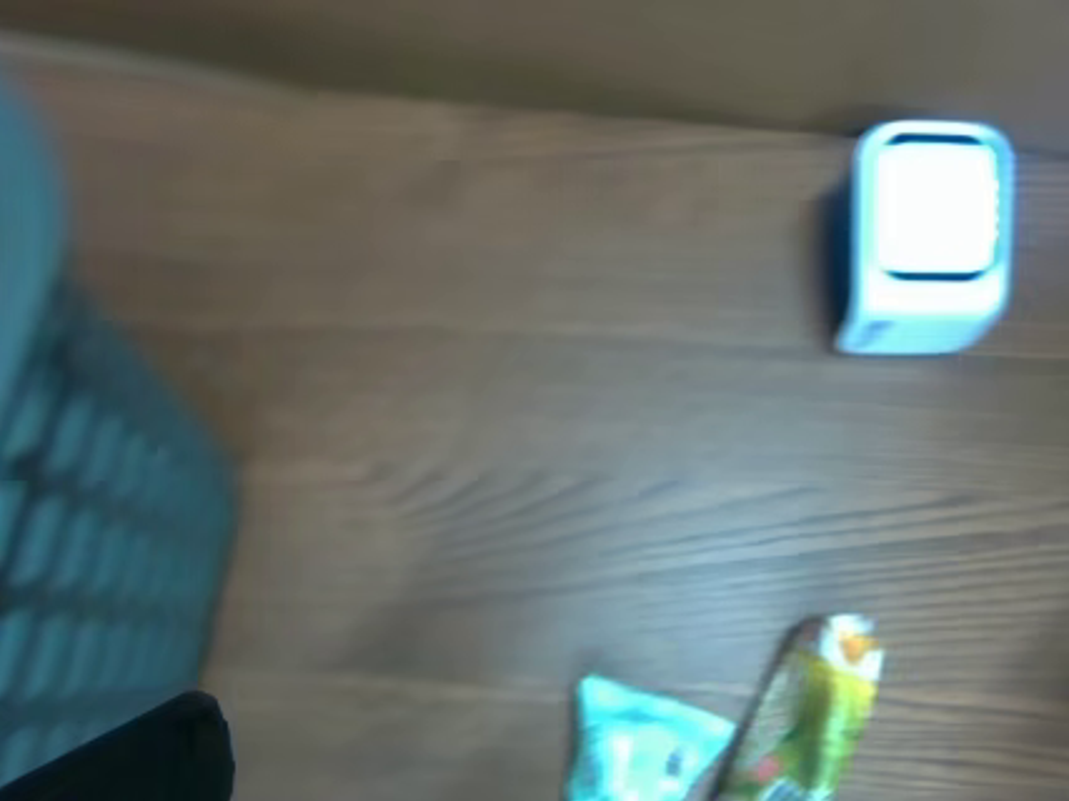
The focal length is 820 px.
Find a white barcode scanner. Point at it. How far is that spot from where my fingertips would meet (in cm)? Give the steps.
Where the fingertips would meet: pixel (637, 741), depth ≈ 9.5 cm
White barcode scanner: pixel (935, 166), depth ≈ 47.4 cm
Forward = object depth − fingertip depth = 47.4 − 9.5 = 37.9 cm
Right of the fingertips ≈ 17.0 cm
Down from the fingertips ≈ -20.2 cm
Straight-line distance = √(forward² + right² + down²) = √(37.9² + 17.0² + (-20.2)²) = 46.2 cm
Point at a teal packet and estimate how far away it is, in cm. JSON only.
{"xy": [652, 739], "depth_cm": 43.2}
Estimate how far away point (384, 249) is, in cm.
51.9
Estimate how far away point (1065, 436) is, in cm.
53.1
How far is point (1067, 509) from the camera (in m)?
0.518
